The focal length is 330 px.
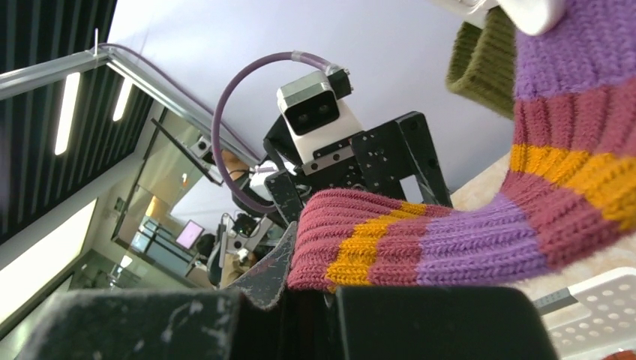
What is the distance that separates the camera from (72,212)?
11.828ft

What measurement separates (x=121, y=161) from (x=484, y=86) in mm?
4927

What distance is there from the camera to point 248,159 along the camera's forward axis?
0.92 metres

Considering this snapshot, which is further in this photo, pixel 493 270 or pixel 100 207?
pixel 100 207

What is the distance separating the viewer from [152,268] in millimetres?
4320

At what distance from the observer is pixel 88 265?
4.34m

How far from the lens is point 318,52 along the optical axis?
0.73 meters

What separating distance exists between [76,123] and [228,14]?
3080 mm

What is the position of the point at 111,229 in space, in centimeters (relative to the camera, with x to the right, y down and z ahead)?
(-279.0, 63.3, 433.4)

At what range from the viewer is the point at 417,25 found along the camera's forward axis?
657 millimetres

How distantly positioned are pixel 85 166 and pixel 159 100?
11.370 feet

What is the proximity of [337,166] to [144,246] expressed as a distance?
4.74m

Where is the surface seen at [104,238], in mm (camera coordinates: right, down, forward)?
(-2899, 759, 4358)

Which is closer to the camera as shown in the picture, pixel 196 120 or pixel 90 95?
pixel 196 120

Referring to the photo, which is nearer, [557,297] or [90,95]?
[557,297]

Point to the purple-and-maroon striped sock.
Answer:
(420,240)

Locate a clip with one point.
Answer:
[525,12]

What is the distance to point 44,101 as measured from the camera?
248.7 cm

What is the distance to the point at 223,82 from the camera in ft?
2.73
